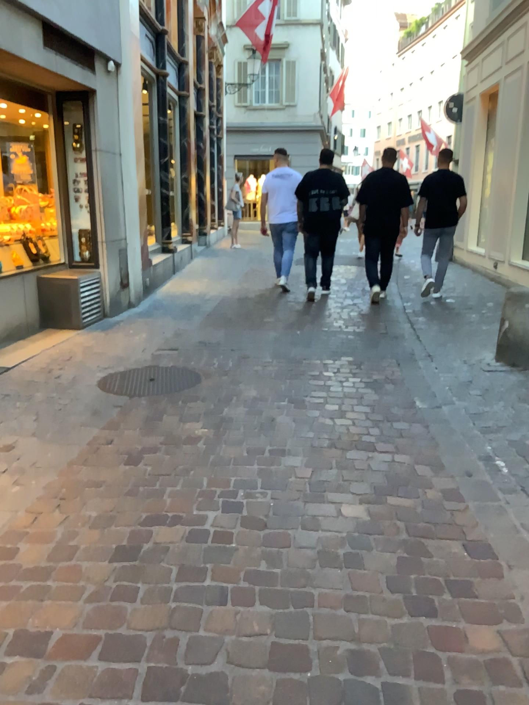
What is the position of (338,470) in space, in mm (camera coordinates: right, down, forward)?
(347, 580, 2713)

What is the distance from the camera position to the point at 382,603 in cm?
185

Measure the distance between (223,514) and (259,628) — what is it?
642 mm

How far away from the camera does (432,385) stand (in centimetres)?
395

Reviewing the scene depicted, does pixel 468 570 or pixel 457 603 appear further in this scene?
pixel 468 570

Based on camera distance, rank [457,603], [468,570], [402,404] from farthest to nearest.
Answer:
[402,404] > [468,570] > [457,603]

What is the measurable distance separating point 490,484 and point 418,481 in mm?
316

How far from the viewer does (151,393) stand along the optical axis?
3756 mm

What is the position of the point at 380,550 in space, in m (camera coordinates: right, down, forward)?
(0.42, 0.74, 2.12)

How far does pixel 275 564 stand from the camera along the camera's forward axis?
6.63 ft

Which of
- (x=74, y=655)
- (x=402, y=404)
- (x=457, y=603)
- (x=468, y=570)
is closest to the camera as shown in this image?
(x=74, y=655)

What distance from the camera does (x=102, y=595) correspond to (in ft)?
6.09

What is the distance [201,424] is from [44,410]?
0.99 m

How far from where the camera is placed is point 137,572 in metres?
1.97

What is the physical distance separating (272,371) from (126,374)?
1.04m

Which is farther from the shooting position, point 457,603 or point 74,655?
point 457,603

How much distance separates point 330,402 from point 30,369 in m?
2.24

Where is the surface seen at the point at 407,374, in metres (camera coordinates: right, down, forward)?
(1.03, 0.21, 4.20)

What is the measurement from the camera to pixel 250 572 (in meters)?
1.98

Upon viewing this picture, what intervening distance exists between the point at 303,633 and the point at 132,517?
2.92 feet

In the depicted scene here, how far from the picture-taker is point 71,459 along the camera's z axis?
9.36 ft

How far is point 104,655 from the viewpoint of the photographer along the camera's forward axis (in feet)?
5.30
